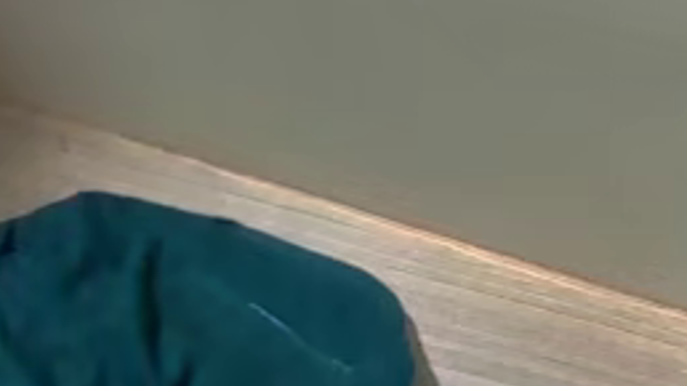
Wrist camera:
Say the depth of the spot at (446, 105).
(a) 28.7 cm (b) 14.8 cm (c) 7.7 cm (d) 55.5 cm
d
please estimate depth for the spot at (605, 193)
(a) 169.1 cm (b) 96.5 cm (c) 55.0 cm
c
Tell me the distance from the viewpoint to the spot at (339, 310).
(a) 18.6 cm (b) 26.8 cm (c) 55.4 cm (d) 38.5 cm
c
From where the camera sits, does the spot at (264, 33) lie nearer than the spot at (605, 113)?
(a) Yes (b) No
b
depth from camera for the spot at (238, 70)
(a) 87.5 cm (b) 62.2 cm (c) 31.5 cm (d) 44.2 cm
b
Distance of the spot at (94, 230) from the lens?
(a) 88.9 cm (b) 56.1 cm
b
